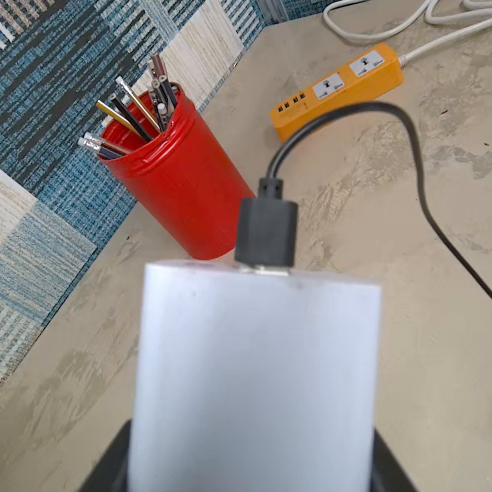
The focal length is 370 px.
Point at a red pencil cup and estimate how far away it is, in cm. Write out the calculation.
Pixel: (180, 176)
Edges: (144, 204), (222, 149)
Apparent size = √((222 - 144)² + (204 - 149)²) = 95 px
True size ≈ 9.4 cm
Depth = focal length × true size / apparent size = 370 × 9.4 / 95 = 36.6 cm
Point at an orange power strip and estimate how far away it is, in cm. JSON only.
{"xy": [369, 76], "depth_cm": 43.5}
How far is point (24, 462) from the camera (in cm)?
38.8
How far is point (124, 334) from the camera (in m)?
0.427
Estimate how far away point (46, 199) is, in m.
0.528
